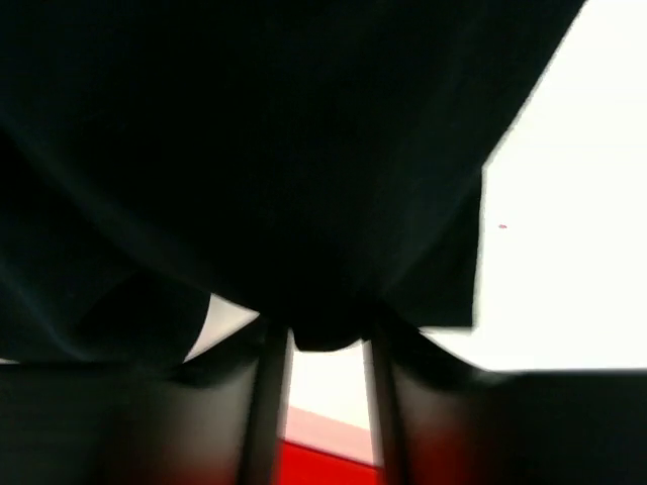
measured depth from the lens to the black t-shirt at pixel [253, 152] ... 12.3 centimeters
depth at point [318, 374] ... 20.2 centimeters
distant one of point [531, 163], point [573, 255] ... point [573, 255]
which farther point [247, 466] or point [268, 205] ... point [268, 205]
